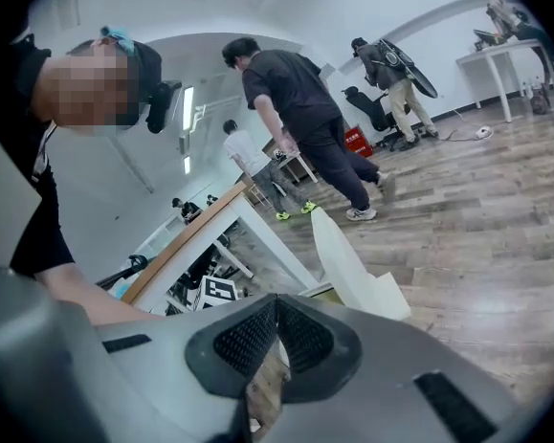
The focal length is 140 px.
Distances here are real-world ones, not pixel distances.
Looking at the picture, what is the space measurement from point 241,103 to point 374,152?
342.0cm

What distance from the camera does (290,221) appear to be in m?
2.154

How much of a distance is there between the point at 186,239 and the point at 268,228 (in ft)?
0.778

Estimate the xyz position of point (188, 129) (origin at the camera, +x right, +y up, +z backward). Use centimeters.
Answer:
(-214.6, 223.8, -284.1)

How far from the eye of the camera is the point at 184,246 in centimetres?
32.0

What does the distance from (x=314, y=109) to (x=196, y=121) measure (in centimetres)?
338.5

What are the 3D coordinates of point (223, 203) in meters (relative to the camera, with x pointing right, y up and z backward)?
(-0.144, 0.049, -0.373)

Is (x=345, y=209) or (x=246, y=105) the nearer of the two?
(x=345, y=209)

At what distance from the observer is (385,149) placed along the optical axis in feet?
5.953

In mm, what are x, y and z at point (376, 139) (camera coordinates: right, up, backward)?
(1742, 1454, -2051)

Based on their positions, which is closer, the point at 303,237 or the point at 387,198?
the point at 387,198

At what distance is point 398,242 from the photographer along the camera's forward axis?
0.690 metres

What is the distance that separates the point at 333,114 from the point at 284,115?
288mm

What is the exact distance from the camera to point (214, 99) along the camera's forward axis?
291.5 cm

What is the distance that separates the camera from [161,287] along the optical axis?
284 mm

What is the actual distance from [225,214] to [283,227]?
1.788 metres

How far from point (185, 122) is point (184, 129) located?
22.8 cm

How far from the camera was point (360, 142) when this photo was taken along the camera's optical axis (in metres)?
1.994

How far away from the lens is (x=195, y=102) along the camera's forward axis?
264.9cm

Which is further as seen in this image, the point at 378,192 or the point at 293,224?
the point at 293,224

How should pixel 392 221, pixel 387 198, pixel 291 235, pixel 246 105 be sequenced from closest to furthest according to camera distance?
1. pixel 392 221
2. pixel 387 198
3. pixel 291 235
4. pixel 246 105

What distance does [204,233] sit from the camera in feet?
1.152

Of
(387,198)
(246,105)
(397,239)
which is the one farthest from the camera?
(246,105)
